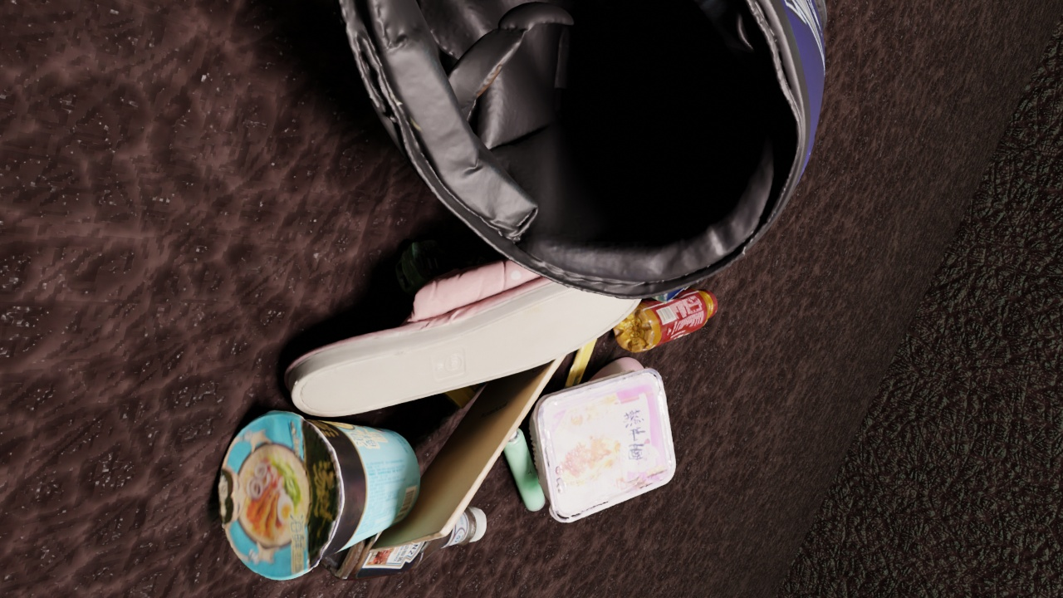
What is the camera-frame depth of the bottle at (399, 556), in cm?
71.6
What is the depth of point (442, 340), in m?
0.541
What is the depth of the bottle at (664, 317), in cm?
93.1
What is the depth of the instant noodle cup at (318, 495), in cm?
56.5
